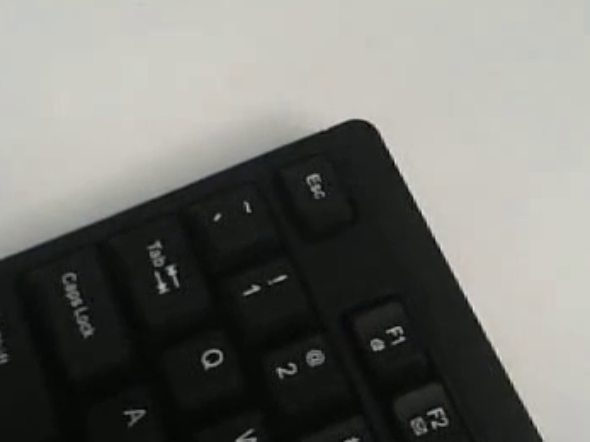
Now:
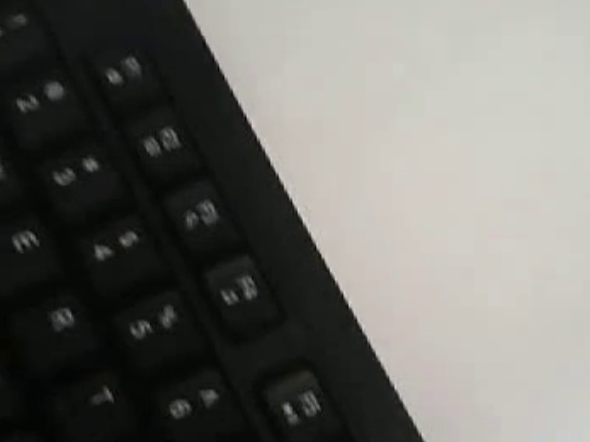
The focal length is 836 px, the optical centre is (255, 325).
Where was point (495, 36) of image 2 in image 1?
out of view
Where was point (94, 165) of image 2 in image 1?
[354, 436]
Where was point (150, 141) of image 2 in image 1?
[414, 413]
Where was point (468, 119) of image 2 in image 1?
out of view
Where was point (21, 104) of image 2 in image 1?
[278, 365]
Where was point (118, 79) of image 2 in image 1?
[379, 342]
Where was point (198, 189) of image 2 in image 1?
out of view
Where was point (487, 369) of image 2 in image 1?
out of view
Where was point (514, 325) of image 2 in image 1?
out of view
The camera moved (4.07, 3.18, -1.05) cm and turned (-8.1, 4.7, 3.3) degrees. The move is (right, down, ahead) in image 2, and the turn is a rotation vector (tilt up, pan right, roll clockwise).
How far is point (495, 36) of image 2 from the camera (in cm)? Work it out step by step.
In image 1: out of view, so can't triangulate
Estimated depth ≈ 20.5 cm
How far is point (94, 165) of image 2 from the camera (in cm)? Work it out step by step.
In image 1: (354, 436)
Lens distortion: small
With the camera's turn undone = (354, 436) rotated by (8.1, -4.7, -3.3) degrees = (287, 313)
Disparity in x = 287 - 94 = 193 px
Pixels from centre = 287 - 255 = 32 px
Depth = (focal length × move right - pixels from centre × move ahead) / disparity = (836 × 4.07 - 32 × (-1.05)) / 193 = (3402.52 - (-33.6)) / 193 = 3436.12 / 193 = 17.8 cm
